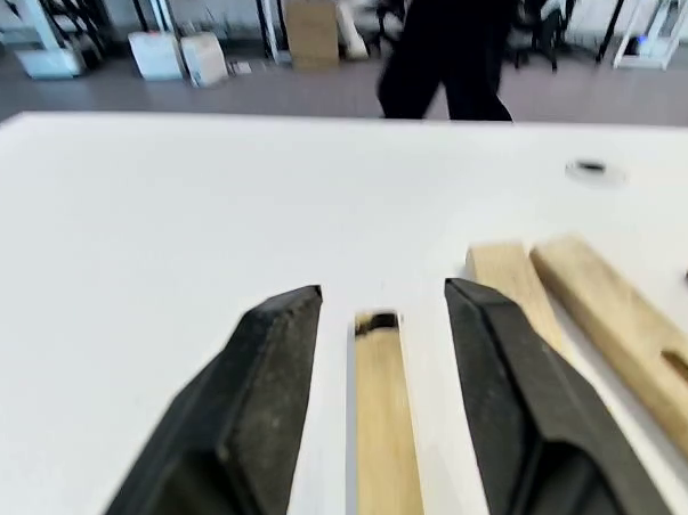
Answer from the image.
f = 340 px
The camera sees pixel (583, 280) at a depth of 19.4 cm.
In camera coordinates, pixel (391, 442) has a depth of 13.3 cm.
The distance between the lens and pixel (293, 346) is 7.6 cm.
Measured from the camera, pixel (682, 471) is 13.4 cm away.
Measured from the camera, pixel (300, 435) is 7.9 cm away.
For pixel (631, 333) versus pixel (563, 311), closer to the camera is pixel (631, 333).
